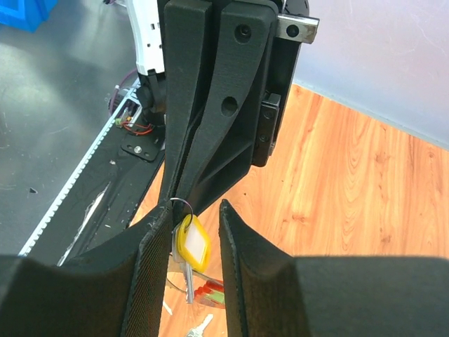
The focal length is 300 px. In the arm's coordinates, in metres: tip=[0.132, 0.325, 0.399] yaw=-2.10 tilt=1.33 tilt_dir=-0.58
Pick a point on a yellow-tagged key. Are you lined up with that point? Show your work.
Yellow-tagged key: at (191, 235)
Going straight down, the gripper lands at: (192, 211)
Offset right in the picture ≈ 0.001 m
Offset up in the picture ≈ -0.011 m
Picture right, in the arm's axes = (cos(yaw), sin(yaw)) = (cos(-2.10), sin(-2.10)) = (-0.505, -0.863)
Picture up, in the arm's axes = (-sin(yaw), cos(yaw)) = (0.863, -0.505)
Move = offset right · picture right + offset up · picture up = 0.001 · (-0.505, -0.863) + (-0.011) · (0.863, -0.505) = (-0.010, 0.005) m
Goal = tip + move = (0.132, 0.325) + (-0.010, 0.005) = (0.122, 0.330) m
Length of the move = √((-0.010)² + 0.005²) = 0.011 m
Lined up (within 0.02 m)? 0.011 < 0.02, so yes
